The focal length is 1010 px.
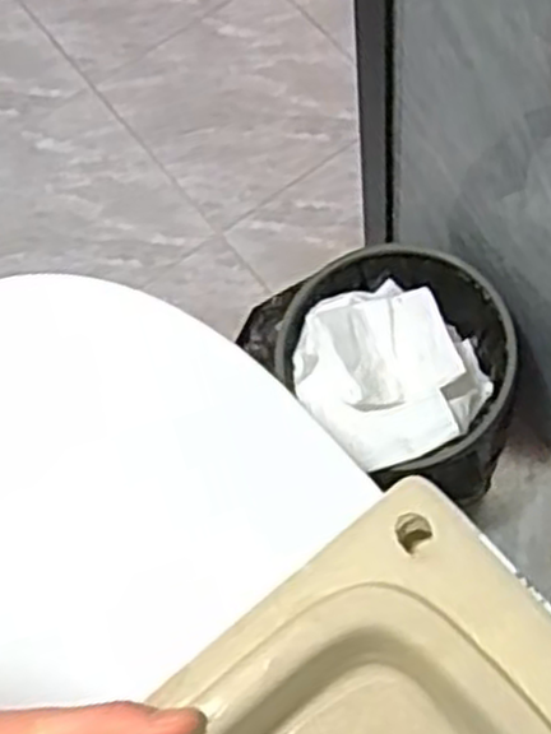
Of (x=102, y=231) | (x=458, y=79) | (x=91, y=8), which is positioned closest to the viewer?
(x=458, y=79)

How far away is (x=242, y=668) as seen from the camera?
36.1 cm

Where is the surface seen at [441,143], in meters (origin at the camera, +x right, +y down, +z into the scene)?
(0.153, -0.205, 0.917)

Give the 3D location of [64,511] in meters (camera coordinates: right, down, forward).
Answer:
(-0.173, 0.120, 0.851)

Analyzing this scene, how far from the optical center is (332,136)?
1.393 metres

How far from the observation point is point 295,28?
4.841 feet

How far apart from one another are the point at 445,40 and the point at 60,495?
1.600 ft

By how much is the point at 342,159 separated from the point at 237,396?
62.8 cm

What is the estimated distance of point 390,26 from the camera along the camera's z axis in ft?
2.839

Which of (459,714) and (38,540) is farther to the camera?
(38,540)

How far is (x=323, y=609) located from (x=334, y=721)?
0.152 ft

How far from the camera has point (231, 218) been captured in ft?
4.496

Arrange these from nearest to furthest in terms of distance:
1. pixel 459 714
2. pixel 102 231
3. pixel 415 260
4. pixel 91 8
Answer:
pixel 459 714
pixel 415 260
pixel 102 231
pixel 91 8

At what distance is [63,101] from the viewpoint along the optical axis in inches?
58.40

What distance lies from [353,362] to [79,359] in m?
0.249

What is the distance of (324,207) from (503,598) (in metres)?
1.028

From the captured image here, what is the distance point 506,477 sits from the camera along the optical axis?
1.179 meters

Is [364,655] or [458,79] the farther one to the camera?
[458,79]

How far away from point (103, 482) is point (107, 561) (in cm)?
6.5

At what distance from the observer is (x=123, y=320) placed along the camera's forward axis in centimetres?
85.2

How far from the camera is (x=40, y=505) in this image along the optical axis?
0.852m

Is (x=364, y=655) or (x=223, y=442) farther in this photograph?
(x=223, y=442)

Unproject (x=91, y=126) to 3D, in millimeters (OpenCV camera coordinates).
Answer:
(-258, -340, 1463)
